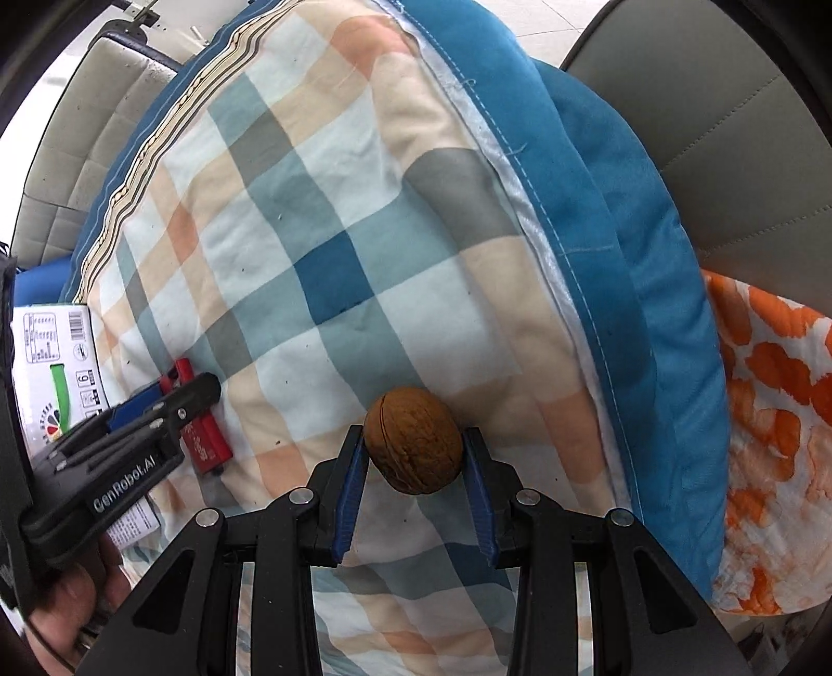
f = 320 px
1. Determine whether the walnut is wider than 20 millimeters. Write 1 for yes and 0 for no.
1
2. I want to know how far the walnut is from the camera. Answer in a sentence.
The distance from the camera to the walnut is 97 millimeters.
